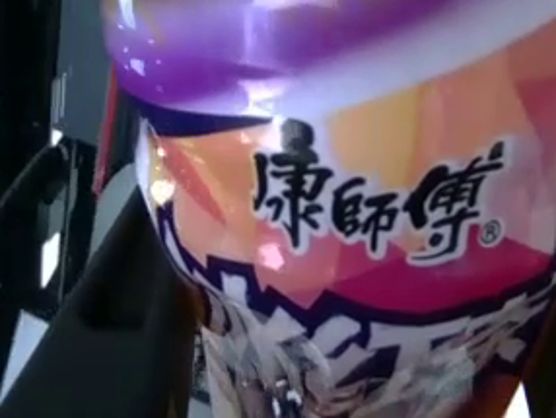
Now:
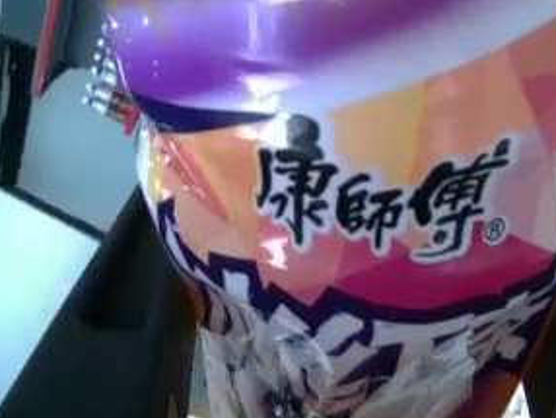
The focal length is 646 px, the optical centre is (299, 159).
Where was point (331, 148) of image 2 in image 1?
moved
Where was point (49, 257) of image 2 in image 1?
hidden
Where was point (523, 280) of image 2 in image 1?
on the gripper
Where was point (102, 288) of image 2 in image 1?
on the gripper
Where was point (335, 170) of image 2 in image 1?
moved
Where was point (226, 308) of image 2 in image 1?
on the gripper
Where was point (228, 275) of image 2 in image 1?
on the gripper
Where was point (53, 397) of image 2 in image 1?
on the gripper
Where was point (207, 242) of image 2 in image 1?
on the gripper
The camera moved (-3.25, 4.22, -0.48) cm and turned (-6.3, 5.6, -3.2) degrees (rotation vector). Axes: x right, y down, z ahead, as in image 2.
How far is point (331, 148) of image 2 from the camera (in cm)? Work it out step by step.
Same point in image 1: it moved, so can't triangulate
Estimated depth ≈ 6.2 cm
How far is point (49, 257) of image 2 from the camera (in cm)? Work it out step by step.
Same point in image 1: hidden, so can't triangulate
Estimated depth ≈ 63.7 cm
